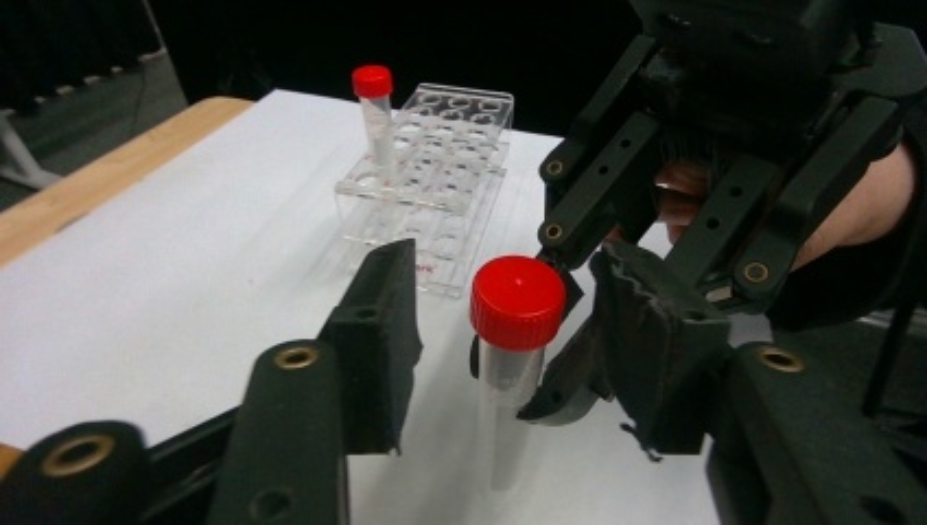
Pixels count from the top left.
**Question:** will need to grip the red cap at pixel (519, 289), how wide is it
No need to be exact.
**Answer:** 2 cm

